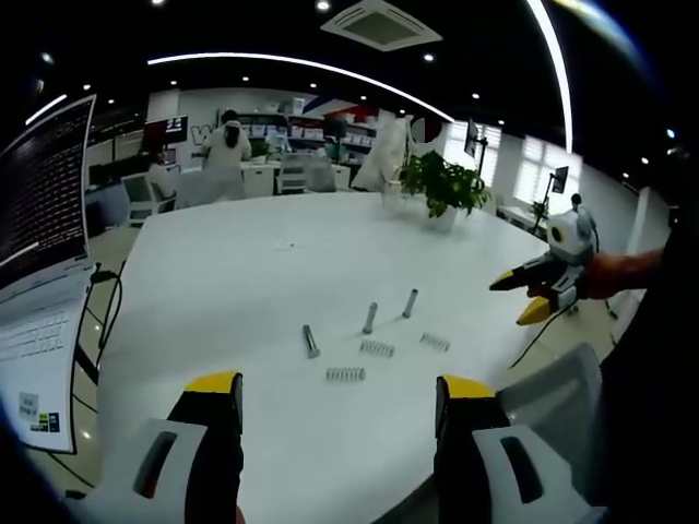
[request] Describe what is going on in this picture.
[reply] A wide-angle view shows a white table in an office, with small metal parts laid out on it and a leafy green plant near the far edge. Gripper jaws with yellow tips show at the bottom, and a hand on the right holds a similar gripper. People and shelves can be seen in the background.
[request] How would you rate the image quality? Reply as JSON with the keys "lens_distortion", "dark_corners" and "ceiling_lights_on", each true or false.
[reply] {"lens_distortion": true, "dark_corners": true, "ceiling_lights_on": true}
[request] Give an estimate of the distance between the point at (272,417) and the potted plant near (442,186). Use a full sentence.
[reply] Measured in 3D, the distance from the point at (272,417) to the potted plant near (442,186) is 36.0 inches.
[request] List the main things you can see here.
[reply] White table, springs, metal pins, plant, grippers, screen, people
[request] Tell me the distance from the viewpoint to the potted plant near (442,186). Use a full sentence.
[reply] The estimated depth of the potted plant near (442,186) from the camera is 32.0 inches.
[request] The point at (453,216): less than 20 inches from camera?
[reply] no
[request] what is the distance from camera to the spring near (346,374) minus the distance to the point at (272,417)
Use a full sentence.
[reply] The depth gap between the point at (272,417) and the farther spring near (346,374) is 2.8 inches.
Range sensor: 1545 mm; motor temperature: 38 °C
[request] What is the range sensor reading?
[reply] The range sensor reads 1545 mm.
